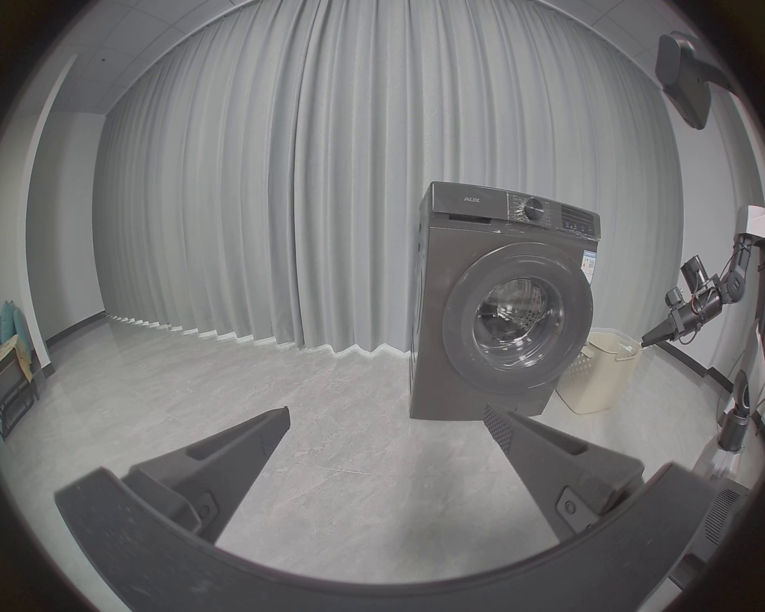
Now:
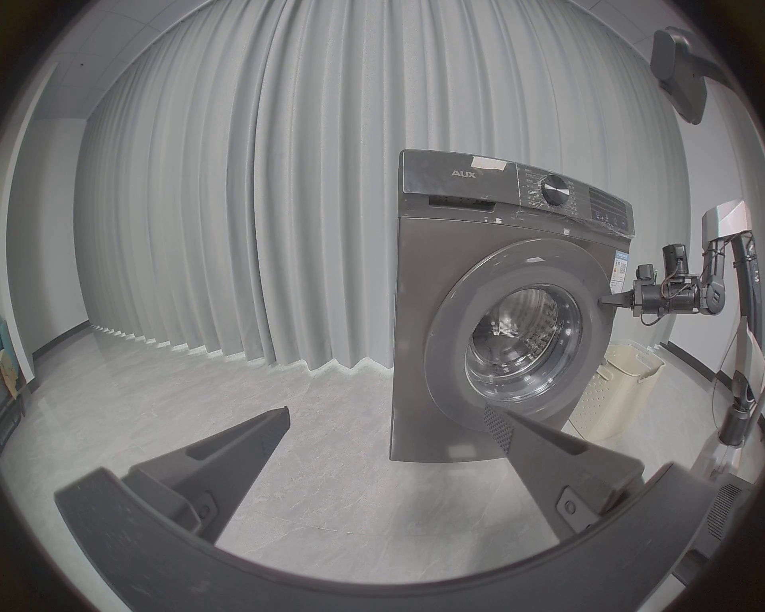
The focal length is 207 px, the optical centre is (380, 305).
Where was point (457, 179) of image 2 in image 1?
[467, 203]
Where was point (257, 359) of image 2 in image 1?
[286, 343]
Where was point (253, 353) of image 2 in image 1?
[283, 337]
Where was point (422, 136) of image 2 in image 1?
[438, 156]
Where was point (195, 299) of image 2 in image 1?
[230, 289]
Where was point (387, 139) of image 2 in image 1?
[410, 153]
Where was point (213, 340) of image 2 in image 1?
[244, 326]
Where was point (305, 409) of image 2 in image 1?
[334, 382]
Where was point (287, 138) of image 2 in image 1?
[323, 152]
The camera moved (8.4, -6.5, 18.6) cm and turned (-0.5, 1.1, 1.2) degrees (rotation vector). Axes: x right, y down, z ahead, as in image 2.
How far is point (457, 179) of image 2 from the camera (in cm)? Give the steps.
In image 1: (467, 203)
Lens distortion: too large to triangulate
Estimated depth: about 30.8 cm
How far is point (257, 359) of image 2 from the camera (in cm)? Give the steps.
In image 1: (286, 343)
Lens distortion: too large to triangulate
Estimated depth: about 109.9 cm
